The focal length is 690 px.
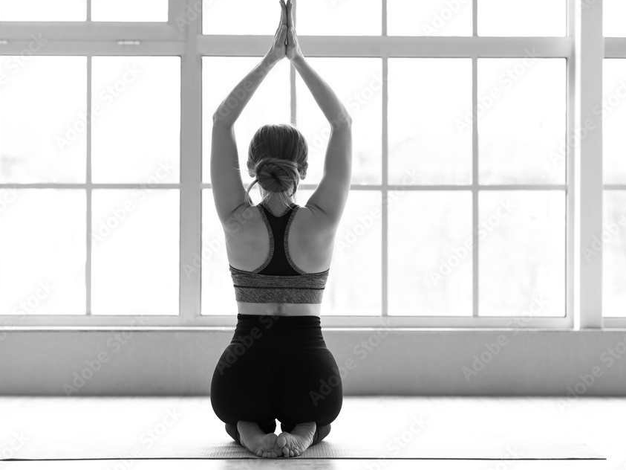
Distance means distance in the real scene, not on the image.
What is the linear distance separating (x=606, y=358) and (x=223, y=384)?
7.19 feet

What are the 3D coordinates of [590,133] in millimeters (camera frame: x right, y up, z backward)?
(1419, 518, -3578)

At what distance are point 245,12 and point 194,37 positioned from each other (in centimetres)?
30

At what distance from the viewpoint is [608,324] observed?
366 cm

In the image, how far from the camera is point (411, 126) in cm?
364

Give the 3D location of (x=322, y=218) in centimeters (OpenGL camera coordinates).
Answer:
(3, 5, -226)

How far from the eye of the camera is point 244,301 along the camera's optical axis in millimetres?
2277

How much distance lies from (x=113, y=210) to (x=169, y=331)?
2.28 feet

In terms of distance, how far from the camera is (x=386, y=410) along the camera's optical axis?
3047 millimetres

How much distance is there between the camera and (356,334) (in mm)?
3458

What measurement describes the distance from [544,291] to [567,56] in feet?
4.05

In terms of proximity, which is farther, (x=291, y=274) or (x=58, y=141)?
(x=58, y=141)

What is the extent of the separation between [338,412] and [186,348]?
1349mm

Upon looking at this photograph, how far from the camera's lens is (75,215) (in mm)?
3555

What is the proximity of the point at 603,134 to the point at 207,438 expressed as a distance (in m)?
2.57

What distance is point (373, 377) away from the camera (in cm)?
346

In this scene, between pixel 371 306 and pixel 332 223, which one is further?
pixel 371 306

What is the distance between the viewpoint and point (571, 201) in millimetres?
3649

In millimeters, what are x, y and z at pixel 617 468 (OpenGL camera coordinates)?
(934, -715, -2153)

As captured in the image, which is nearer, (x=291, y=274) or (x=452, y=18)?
(x=291, y=274)

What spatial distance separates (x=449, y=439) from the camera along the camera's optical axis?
248cm
